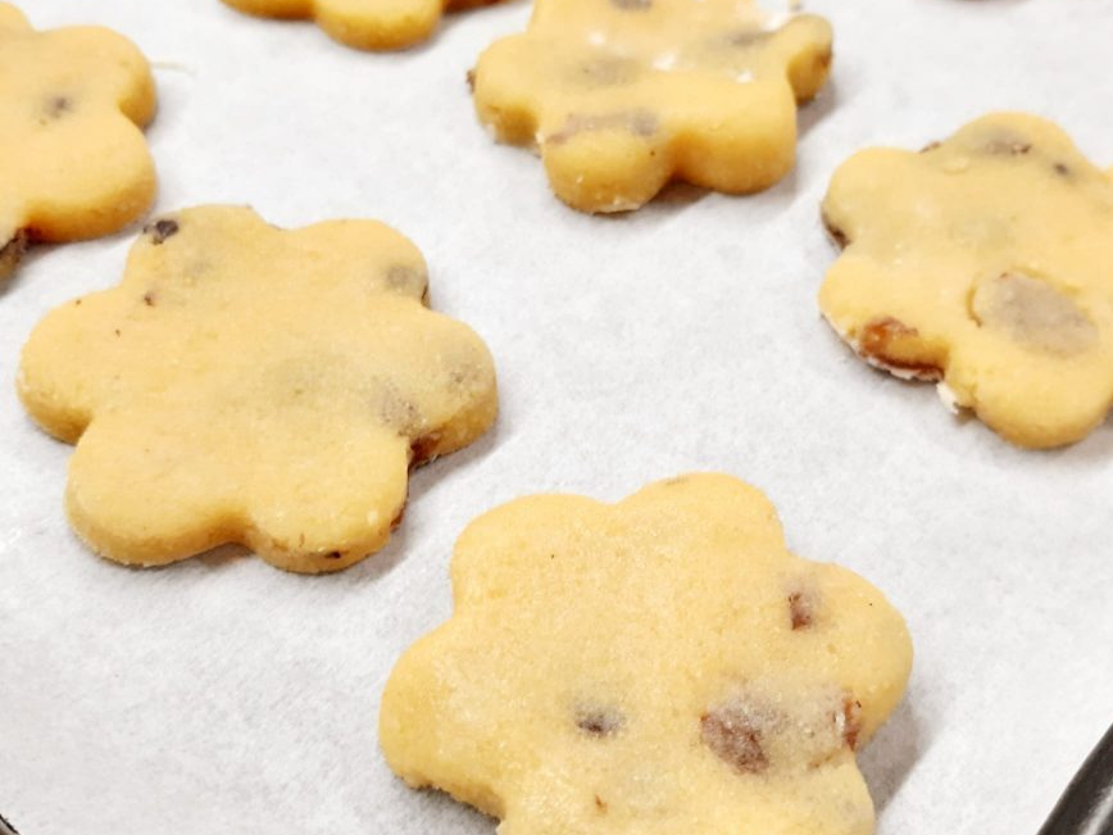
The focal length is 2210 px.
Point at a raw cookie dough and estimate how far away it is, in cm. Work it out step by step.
Position in the image: (652, 703)
Edges: (395, 668), (872, 731)
Size in pixels = √((872 − 395)² + (731 − 668)²) = 481 px
Real size ≈ 5.5 cm
Distance = focal length × real size / size in pixels = 2210 × 5.5 / 481 = 25.3 cm
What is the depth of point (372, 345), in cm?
29.2
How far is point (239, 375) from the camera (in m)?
0.287
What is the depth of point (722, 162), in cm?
32.7
